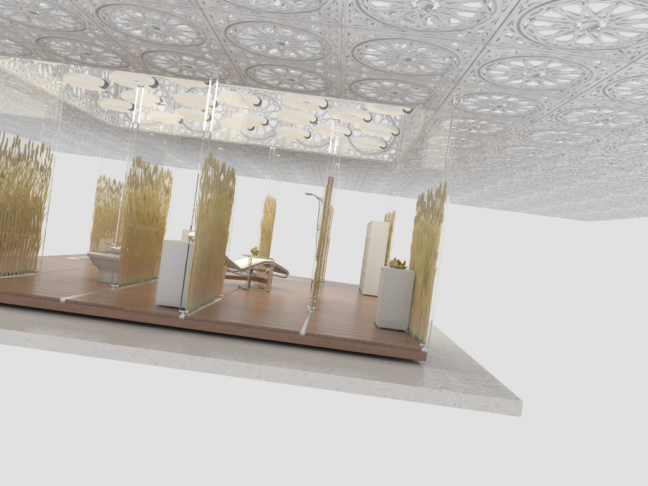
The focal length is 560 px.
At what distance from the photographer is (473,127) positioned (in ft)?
25.7

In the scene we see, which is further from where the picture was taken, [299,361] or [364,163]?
[364,163]

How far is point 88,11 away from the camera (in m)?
5.28

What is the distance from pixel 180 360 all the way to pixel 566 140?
6.08 m

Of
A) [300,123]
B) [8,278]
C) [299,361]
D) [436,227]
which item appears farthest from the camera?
[300,123]

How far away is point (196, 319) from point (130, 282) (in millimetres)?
2211

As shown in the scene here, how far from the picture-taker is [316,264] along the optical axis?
7646 millimetres

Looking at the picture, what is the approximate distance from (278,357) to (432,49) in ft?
10.3

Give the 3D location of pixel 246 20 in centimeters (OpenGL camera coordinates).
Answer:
(-69, 197, -497)

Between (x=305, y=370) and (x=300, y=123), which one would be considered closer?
(x=305, y=370)

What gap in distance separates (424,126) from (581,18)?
13.9 feet

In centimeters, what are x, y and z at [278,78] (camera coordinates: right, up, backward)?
(-54, 196, -669)

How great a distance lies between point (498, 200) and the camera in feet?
54.2

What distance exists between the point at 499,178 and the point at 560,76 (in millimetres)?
7021

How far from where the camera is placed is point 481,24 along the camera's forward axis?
173 inches

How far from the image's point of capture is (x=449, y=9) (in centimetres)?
422

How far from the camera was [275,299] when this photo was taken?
8319mm

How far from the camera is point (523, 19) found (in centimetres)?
420

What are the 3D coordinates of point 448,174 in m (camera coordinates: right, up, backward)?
(1.29, 0.70, -5.77)

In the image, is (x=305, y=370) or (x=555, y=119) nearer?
(x=305, y=370)

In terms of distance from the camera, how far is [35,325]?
16.8 ft

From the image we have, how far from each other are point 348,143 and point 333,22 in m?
7.37

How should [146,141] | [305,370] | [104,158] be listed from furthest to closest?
1. [104,158]
2. [146,141]
3. [305,370]
